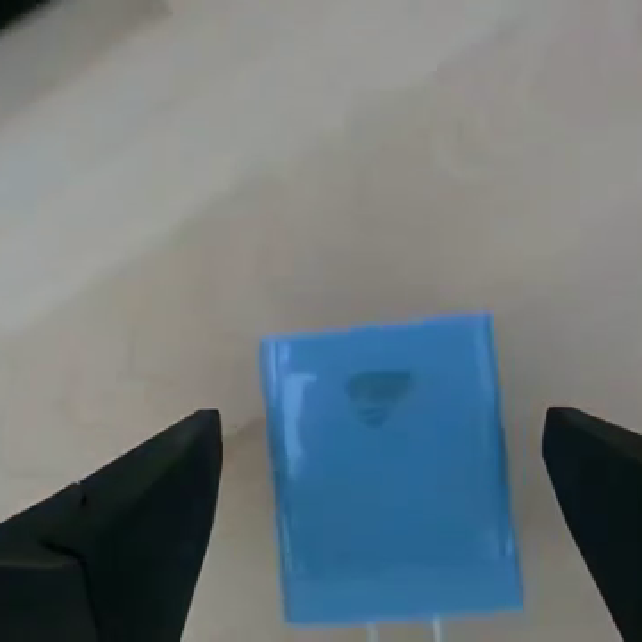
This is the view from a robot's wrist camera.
**How far left or right, up or down, and forward or back must the fingertips move to reach the light blue block located at (x=380, y=391)?**
left by 0.0cm; up by 0.7cm; forward by 0.0cm

